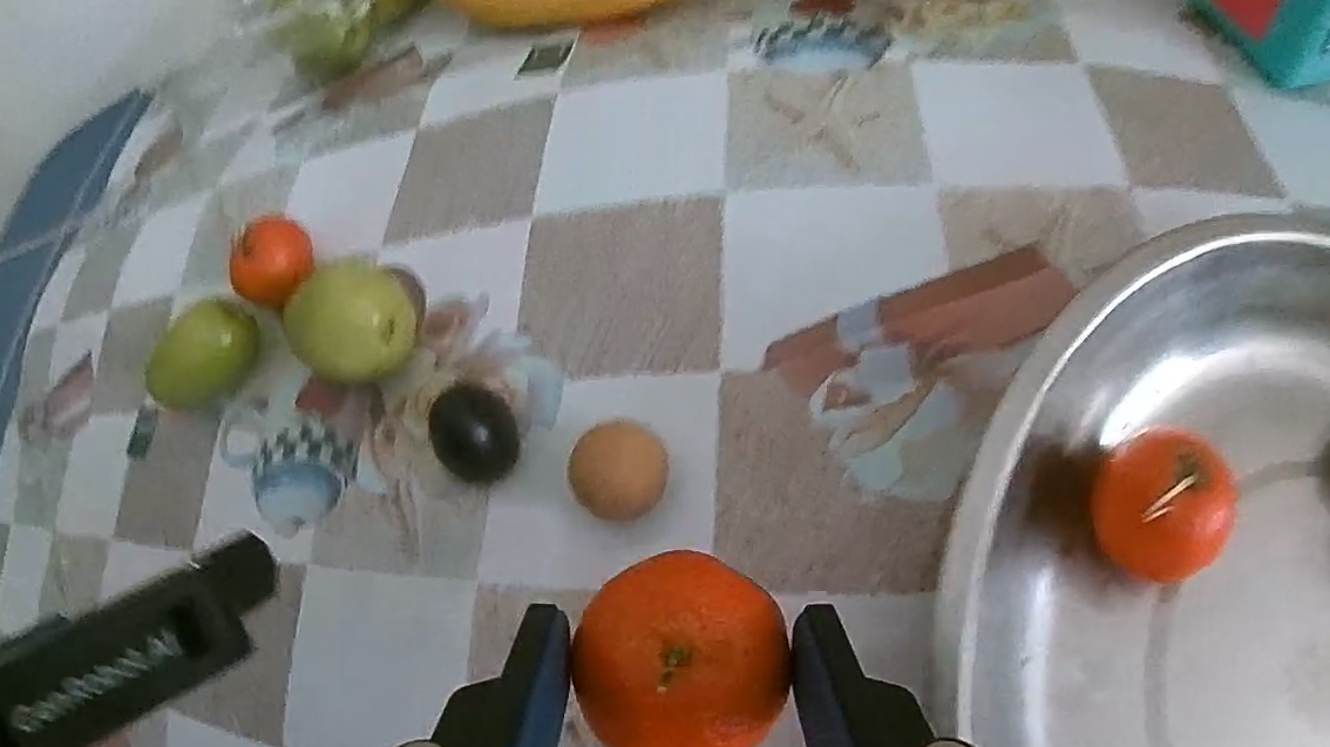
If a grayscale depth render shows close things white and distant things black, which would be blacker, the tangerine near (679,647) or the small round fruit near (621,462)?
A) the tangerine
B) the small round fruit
B)
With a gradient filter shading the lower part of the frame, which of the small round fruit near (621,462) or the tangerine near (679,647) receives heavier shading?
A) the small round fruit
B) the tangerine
B)
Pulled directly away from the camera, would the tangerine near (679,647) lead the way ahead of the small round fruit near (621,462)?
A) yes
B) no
B)
